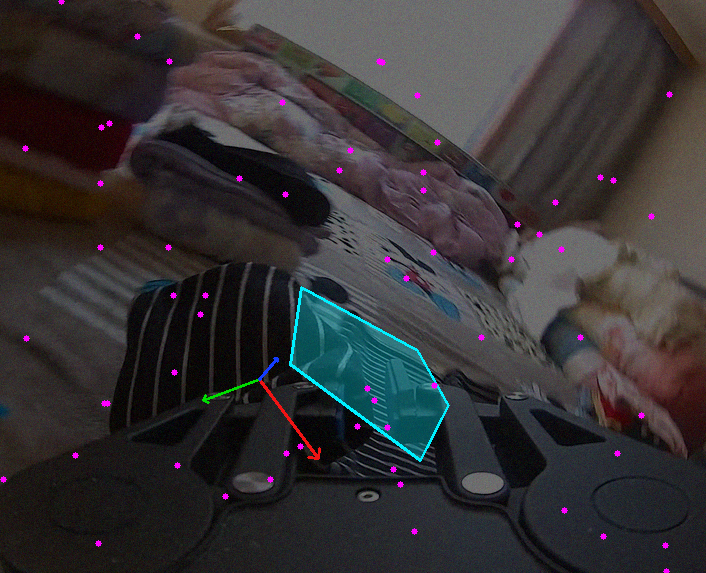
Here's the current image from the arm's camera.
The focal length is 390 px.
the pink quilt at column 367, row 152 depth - 58 inches
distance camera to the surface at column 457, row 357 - 23 inches
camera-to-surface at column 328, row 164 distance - 54 inches
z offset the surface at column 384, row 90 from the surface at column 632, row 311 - 34 inches
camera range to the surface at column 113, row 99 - 9 inches
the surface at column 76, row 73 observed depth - 8 inches
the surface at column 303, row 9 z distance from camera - 59 inches
